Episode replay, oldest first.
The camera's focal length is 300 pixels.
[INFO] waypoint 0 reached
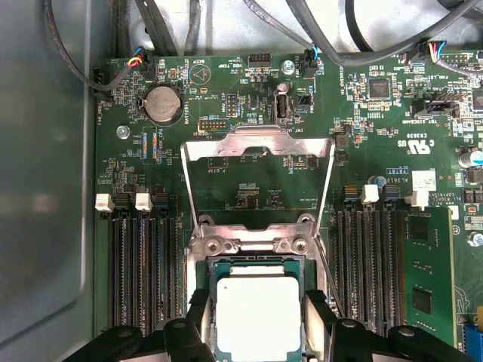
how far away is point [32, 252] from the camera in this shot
Looks like 12.2 cm.
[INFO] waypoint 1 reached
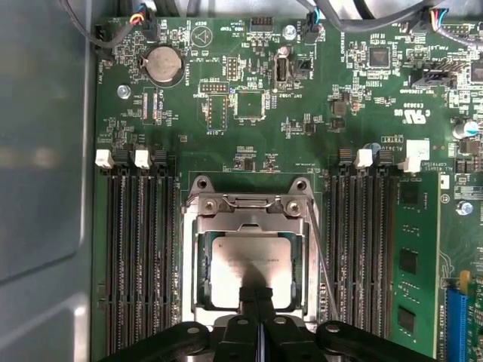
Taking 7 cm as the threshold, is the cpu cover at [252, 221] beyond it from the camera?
yep
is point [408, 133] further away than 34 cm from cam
nope
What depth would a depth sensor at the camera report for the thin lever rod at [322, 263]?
Around 16.7 cm.
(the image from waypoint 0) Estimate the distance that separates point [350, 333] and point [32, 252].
My estimate is 12.7 cm.
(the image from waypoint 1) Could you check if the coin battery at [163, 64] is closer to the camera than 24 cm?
yep
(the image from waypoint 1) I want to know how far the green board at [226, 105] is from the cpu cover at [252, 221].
They're about 6.7 cm apart.
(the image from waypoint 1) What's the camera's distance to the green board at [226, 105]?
The green board at [226, 105] sits about 17.1 cm away.
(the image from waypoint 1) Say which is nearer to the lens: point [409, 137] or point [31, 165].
Point [31, 165] is closer.
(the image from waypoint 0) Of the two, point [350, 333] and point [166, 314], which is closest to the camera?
Looks like point [350, 333].
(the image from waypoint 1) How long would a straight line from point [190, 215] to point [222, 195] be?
About 2.1 cm, straight-line.
